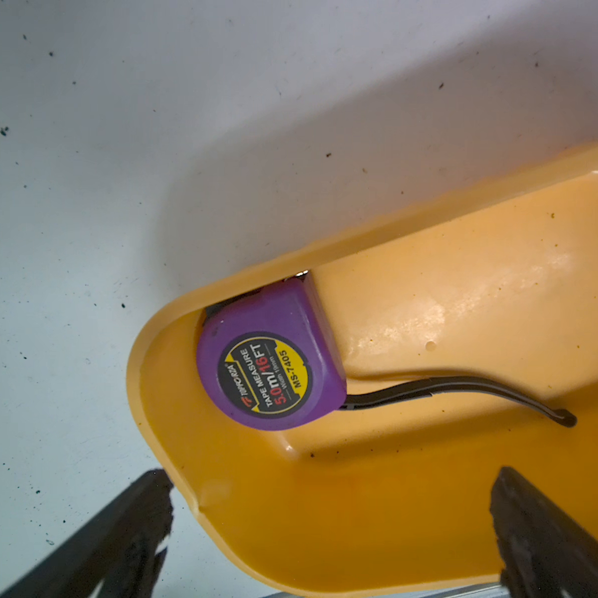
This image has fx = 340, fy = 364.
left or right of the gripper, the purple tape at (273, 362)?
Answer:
Left.
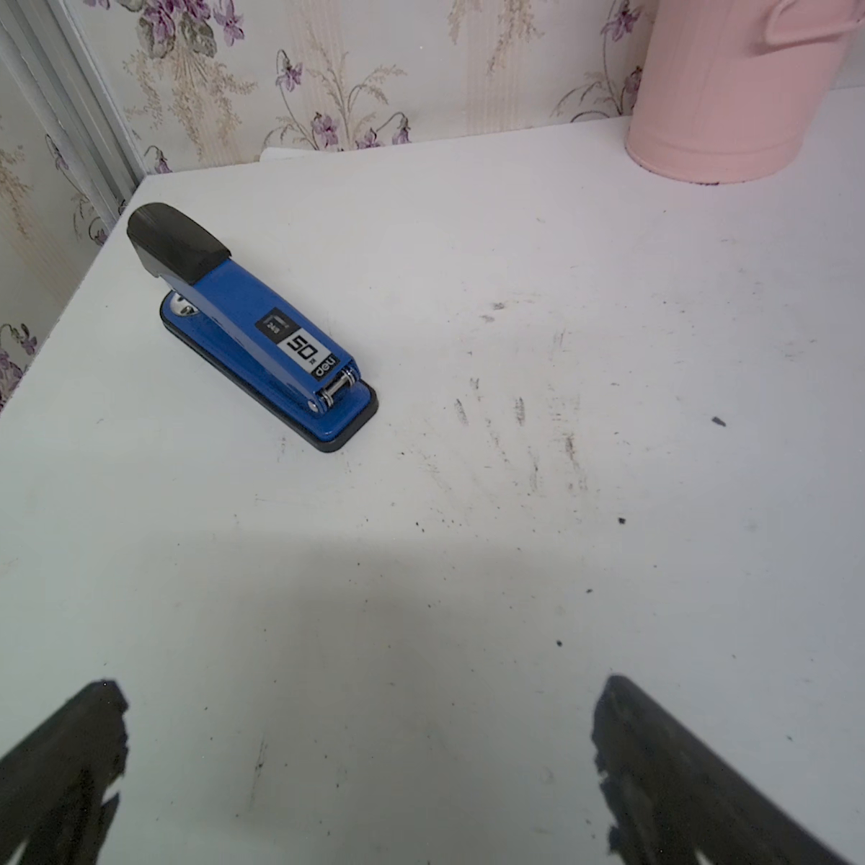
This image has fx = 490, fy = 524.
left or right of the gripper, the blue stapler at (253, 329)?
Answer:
Left.
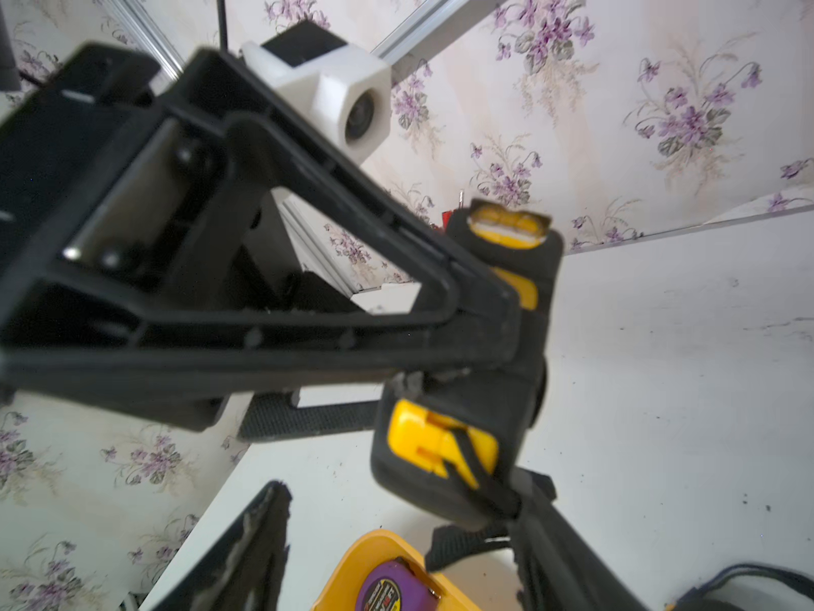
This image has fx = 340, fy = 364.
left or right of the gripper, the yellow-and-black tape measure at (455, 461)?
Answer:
Right.
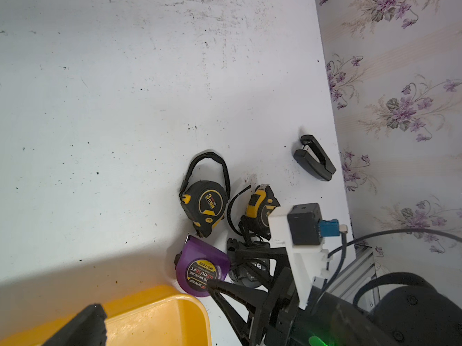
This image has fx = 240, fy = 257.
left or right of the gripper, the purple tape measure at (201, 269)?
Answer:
Left.
